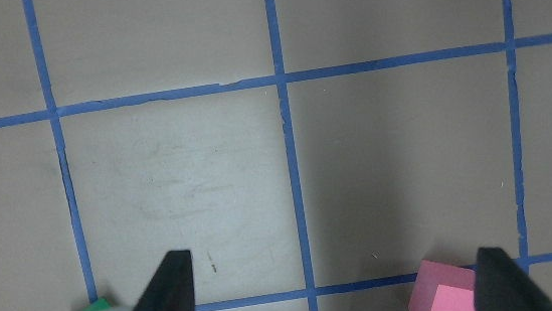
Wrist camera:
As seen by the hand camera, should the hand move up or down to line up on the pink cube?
down
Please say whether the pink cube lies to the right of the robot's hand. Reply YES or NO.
YES
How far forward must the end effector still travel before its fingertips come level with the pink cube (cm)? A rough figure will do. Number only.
28
